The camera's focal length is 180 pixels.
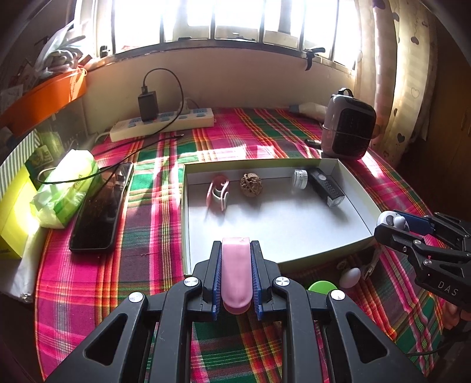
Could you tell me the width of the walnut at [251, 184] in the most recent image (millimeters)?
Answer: 26 millimeters
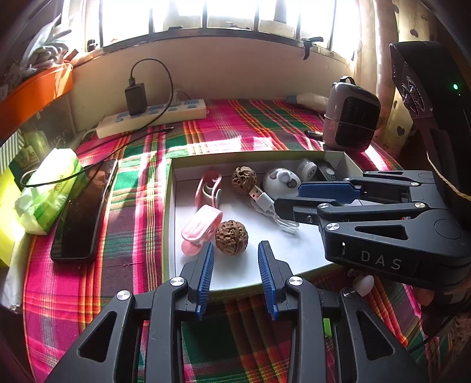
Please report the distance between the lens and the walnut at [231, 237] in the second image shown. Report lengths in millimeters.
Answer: 139 millimeters
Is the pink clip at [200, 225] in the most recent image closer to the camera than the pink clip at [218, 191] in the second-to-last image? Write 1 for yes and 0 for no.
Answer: 1
